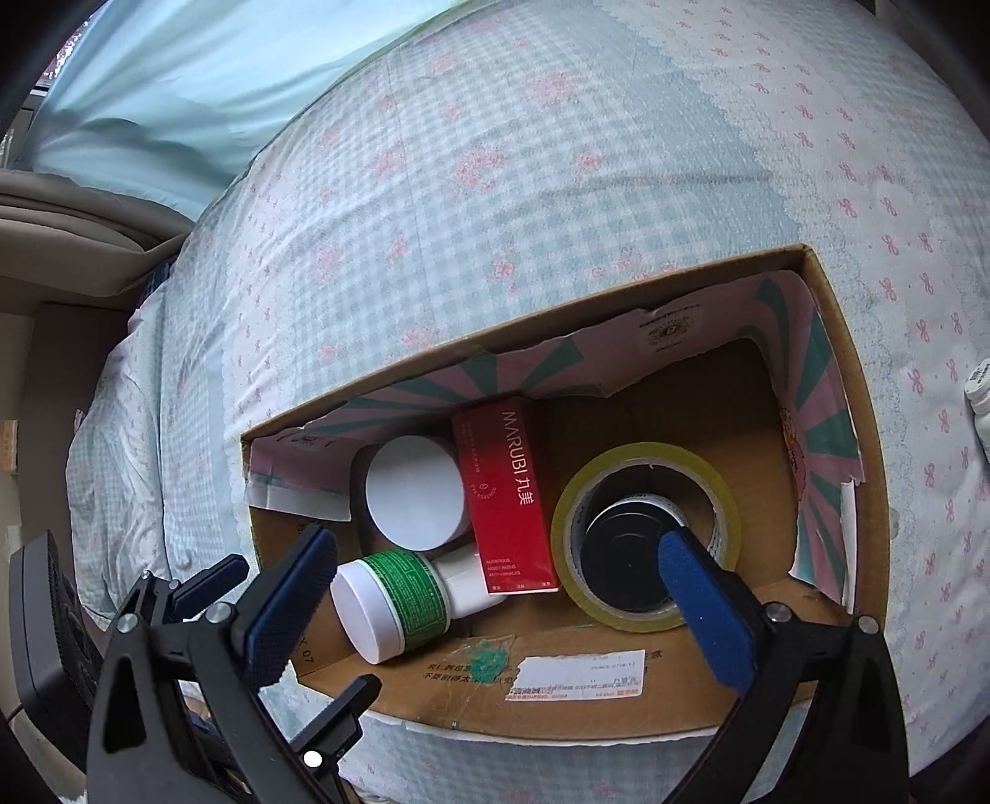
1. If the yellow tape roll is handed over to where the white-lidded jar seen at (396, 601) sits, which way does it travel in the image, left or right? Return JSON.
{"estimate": "left"}
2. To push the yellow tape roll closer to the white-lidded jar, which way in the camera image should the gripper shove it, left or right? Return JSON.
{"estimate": "left"}
